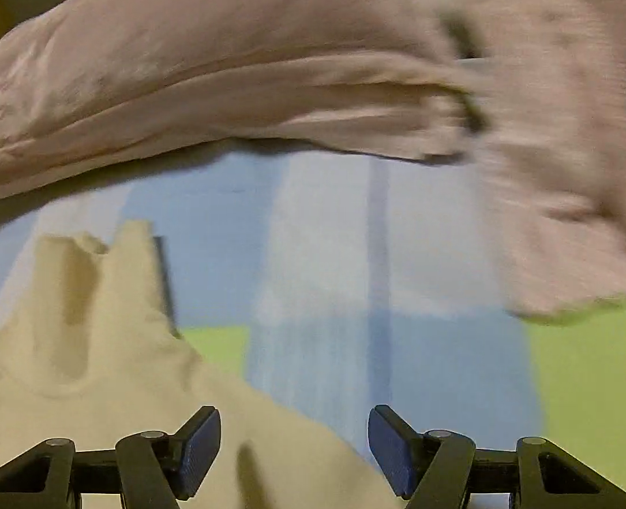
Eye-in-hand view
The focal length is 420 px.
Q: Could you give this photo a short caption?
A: Cream high-necked top below a gripper
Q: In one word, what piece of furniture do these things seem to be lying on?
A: Bed
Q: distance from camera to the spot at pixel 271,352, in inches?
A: 8.1 inches
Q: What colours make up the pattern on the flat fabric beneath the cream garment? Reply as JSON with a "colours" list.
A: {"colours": ["blue", "white", "green"]}
